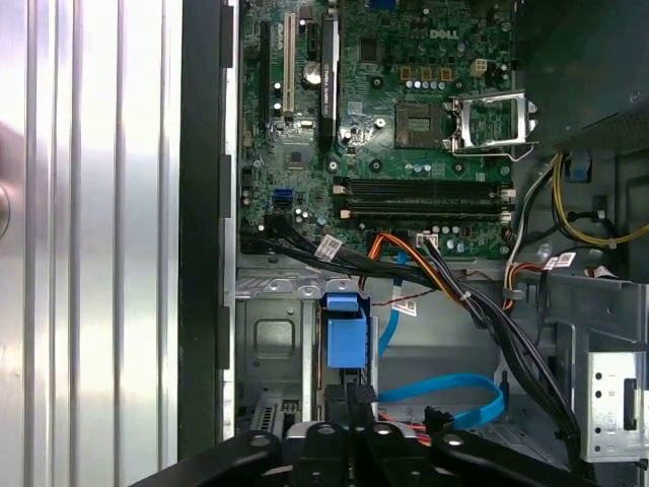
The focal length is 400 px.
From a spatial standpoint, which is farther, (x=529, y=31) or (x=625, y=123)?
(x=529, y=31)

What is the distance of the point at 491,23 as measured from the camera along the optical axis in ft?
1.191

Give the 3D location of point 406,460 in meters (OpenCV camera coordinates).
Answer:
(0.021, 0.052, 0.098)

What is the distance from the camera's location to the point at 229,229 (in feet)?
0.664

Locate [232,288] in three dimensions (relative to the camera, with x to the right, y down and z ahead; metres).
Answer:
(-0.045, 0.020, 0.203)

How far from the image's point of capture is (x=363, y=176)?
35.8 centimetres

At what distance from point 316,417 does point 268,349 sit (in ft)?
0.508

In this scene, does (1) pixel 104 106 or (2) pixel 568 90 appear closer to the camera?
(2) pixel 568 90

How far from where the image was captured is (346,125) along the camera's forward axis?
0.357 metres

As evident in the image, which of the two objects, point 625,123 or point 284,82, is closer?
point 625,123

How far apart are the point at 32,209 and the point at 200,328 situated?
0.274m

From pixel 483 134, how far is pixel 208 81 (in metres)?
0.262

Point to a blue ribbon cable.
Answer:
(452, 380)

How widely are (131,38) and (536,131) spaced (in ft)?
1.219

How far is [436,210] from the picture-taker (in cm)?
35.2

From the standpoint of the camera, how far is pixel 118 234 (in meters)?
0.367

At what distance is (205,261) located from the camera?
0.644ft

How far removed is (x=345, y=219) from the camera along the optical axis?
13.97 inches
